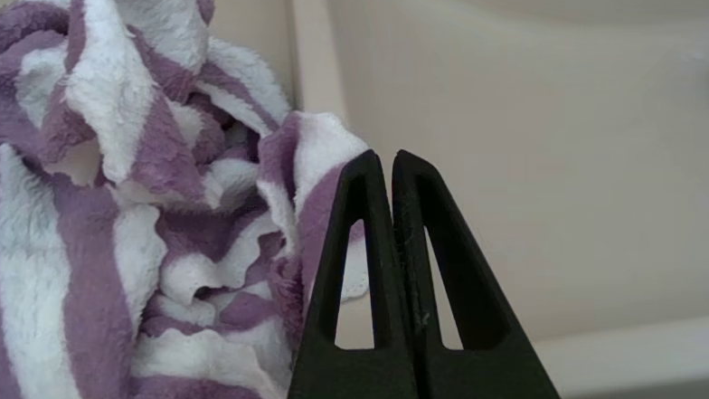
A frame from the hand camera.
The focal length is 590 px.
I want to know how far the towel at [99, 226] is from the camera. No need to be exact. (Use 'none' if it's out of view.)
Answer:
20 centimeters from the camera.
